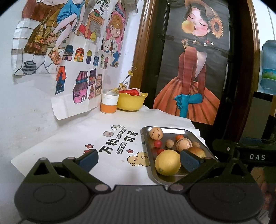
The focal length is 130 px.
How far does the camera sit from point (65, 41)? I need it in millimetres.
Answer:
259 mm
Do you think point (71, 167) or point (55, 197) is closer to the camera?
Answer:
point (55, 197)
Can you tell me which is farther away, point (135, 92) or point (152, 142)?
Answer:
point (135, 92)
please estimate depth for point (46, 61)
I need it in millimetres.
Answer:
226 mm
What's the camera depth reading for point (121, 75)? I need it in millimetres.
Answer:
811 mm
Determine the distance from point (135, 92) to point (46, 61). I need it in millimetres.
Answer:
481 mm
